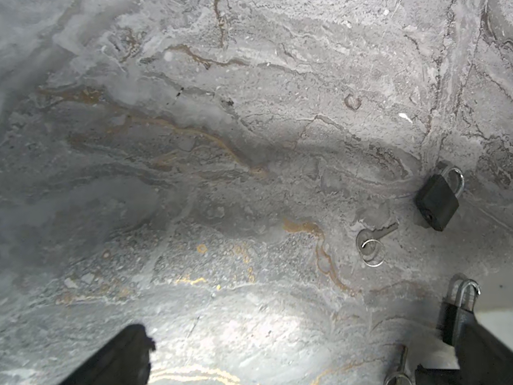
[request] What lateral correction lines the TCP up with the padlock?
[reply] The horizontal offset in the image from the tool tip to the padlock is 0.104 metres to the right.
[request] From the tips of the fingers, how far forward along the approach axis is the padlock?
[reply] For the fingertips to be even with the padlock, the arm must advance 0.148 metres.
